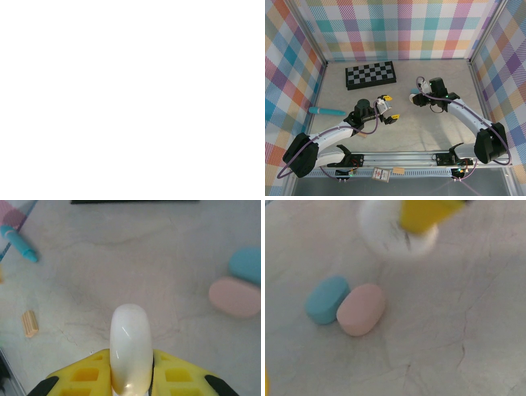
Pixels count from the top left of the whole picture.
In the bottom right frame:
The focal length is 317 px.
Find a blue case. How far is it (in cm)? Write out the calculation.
Location: (327, 299)
Edge pixels: (315, 321), (338, 276)
Size in pixels = sqrt((338 - 315)^2 + (321 - 276)^2) = 51 px
Physical size: about 6.0 cm
Distance from the camera = focal length * physical size / size in pixels = 317 * 6.0 / 51 = 37.3 cm
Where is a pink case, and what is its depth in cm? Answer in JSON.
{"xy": [361, 309], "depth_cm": 33.0}
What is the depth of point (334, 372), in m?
0.306
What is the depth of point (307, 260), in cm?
45.4
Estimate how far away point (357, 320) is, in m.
0.319
